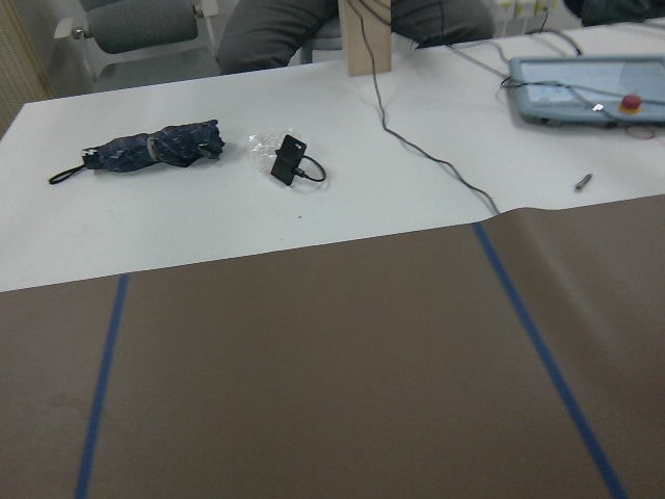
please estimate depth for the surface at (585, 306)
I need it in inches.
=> about 18.0 inches
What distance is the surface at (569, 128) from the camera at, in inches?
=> about 33.1 inches
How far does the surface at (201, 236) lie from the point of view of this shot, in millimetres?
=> about 728 millimetres
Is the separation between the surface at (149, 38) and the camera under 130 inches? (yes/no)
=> yes
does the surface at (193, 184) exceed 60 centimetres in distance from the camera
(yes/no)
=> yes
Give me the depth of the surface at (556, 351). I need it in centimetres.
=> about 42.9 centimetres
